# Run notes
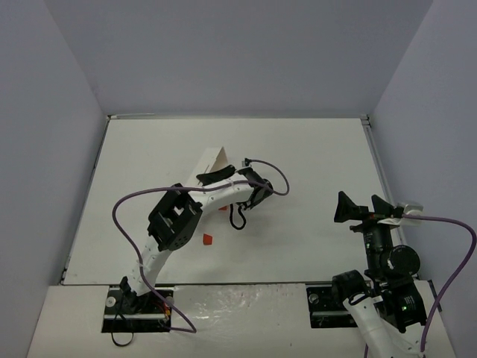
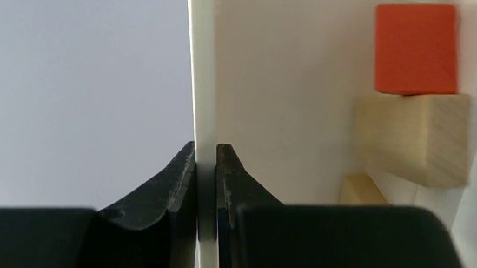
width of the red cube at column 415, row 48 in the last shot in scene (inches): 1.5
